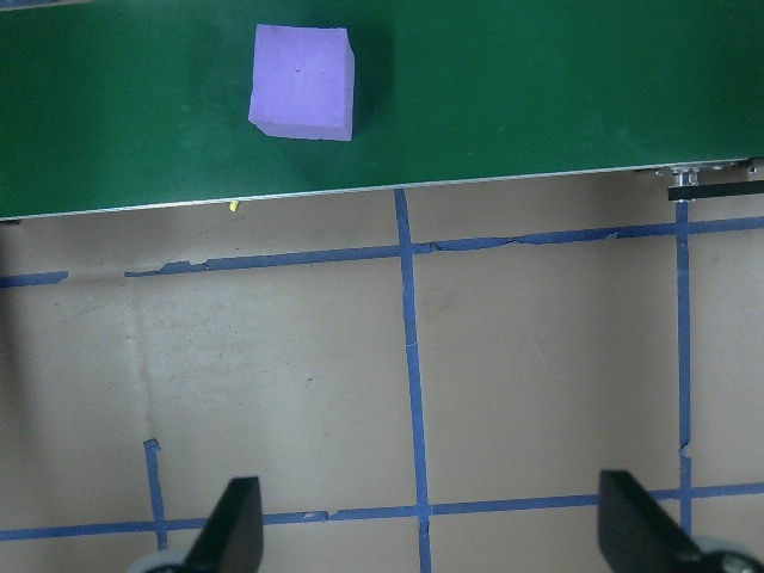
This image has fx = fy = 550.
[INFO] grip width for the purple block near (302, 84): 6.7cm
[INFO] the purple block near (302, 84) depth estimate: 35.6cm
